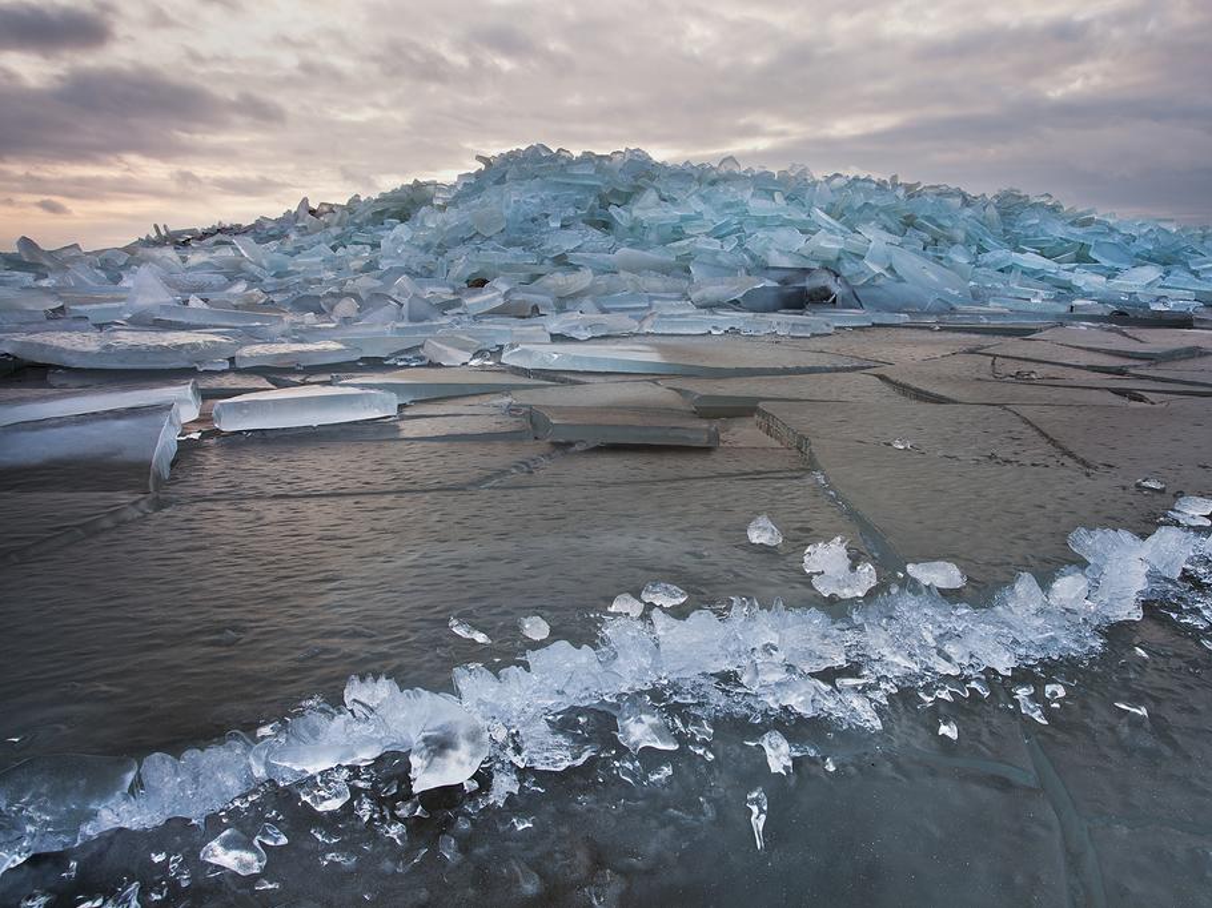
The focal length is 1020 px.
the ice chunk at (x=303, y=408) observed depth:
3.7 meters
longest extent of the ice chunk at (x=303, y=408):
0.7 meters
